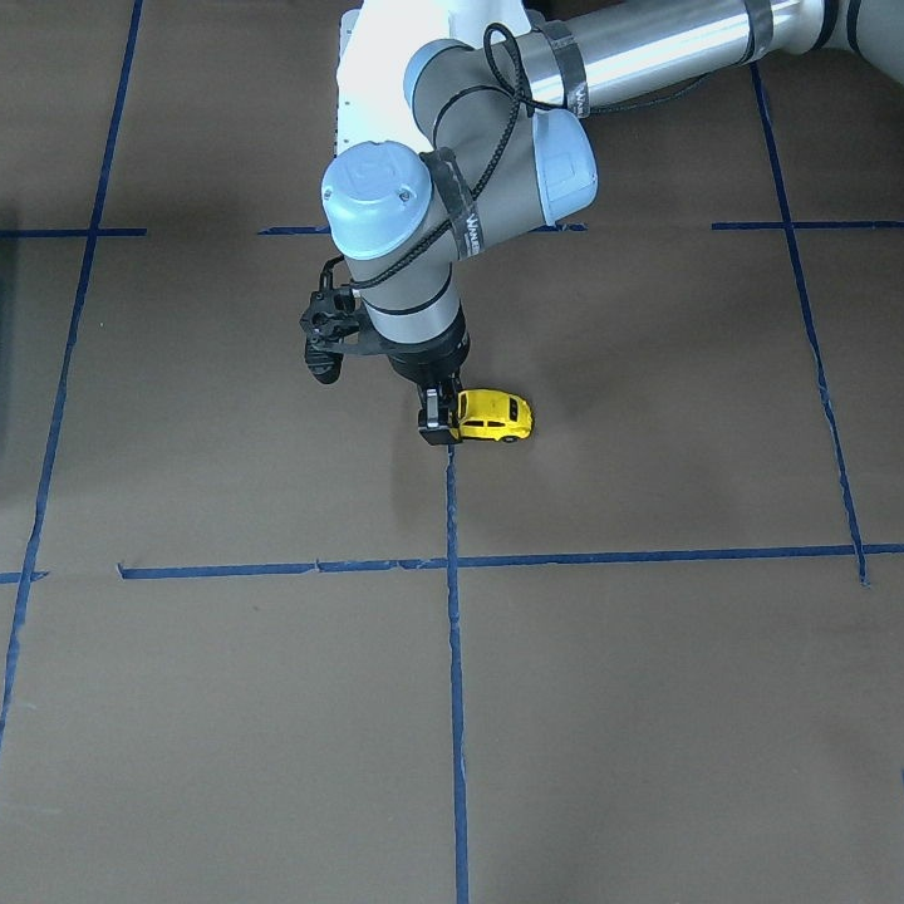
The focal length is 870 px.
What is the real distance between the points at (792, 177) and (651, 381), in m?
0.346
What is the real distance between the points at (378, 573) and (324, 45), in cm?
69.8
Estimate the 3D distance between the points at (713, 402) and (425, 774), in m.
0.471
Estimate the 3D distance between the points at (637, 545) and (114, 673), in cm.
49.7
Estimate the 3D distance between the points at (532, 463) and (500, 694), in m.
0.232
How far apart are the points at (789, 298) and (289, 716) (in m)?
0.686
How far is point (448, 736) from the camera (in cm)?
76.9
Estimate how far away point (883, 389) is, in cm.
93.4
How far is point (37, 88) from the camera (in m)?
1.061
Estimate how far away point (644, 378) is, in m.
0.924
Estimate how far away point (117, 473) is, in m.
0.853
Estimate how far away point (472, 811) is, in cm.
73.7
